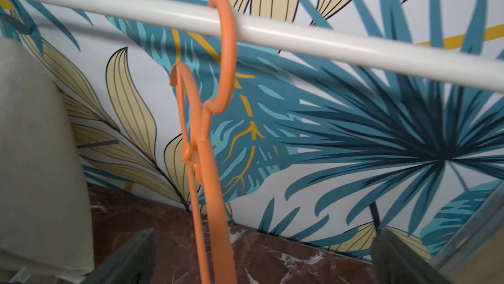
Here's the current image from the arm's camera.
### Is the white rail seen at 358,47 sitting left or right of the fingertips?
Right.

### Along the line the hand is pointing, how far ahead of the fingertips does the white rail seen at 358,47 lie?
40 millimetres.

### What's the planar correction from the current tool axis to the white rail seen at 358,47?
Right 41 millimetres, up 66 millimetres.

